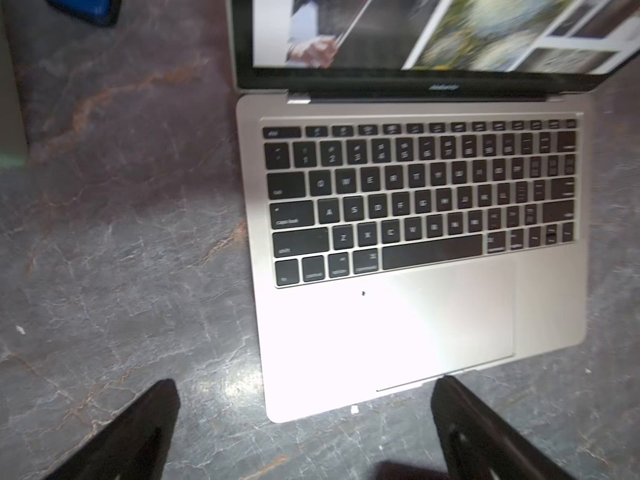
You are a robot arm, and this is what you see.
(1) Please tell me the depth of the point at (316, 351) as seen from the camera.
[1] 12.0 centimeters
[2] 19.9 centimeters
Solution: [2]
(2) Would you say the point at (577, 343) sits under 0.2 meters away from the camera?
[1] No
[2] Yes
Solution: [1]
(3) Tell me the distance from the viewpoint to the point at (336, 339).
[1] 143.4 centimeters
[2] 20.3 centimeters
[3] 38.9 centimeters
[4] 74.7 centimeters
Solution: [2]
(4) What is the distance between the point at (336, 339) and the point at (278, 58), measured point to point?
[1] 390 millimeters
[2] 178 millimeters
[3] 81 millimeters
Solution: [2]
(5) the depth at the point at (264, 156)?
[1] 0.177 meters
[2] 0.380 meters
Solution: [1]
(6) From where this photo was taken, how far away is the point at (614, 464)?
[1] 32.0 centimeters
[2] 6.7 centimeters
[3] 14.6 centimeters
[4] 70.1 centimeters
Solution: [1]
